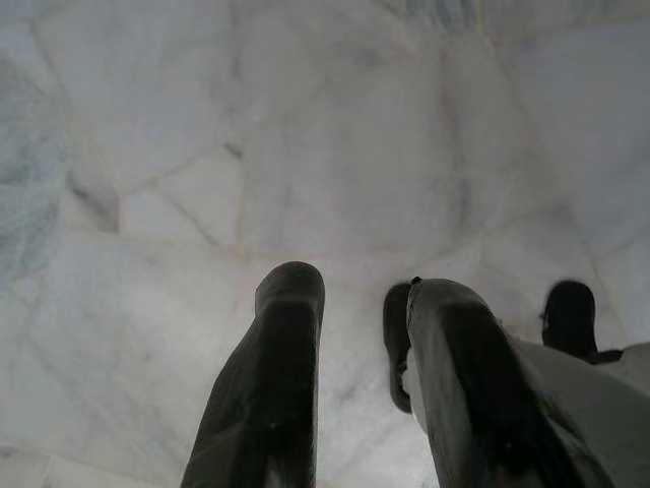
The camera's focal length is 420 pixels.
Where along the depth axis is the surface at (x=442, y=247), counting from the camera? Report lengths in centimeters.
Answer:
Approximately 66.9 centimetres
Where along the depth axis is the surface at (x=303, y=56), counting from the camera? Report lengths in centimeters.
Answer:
Approximately 66.1 centimetres
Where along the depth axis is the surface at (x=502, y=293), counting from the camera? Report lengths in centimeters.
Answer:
Approximately 66.1 centimetres
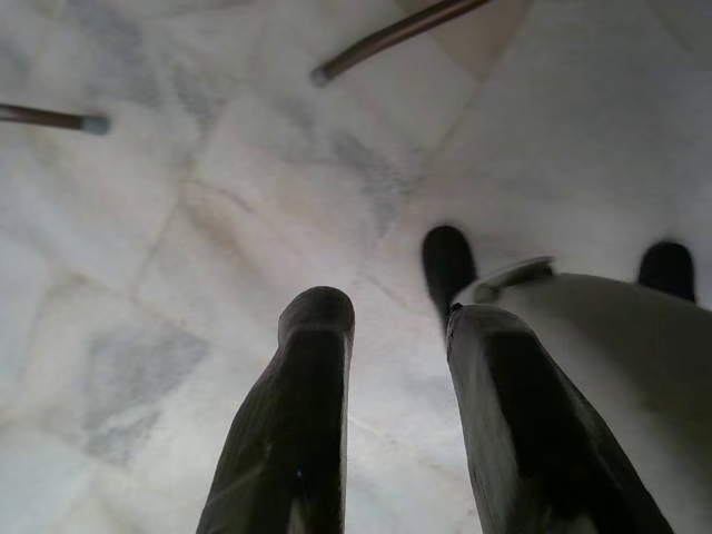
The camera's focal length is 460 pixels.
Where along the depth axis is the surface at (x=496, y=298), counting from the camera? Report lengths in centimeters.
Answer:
Approximately 28.7 centimetres
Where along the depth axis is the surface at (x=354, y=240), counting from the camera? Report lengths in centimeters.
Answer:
Approximately 64.2 centimetres
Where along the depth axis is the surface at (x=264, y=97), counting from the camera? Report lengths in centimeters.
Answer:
Approximately 63.1 centimetres
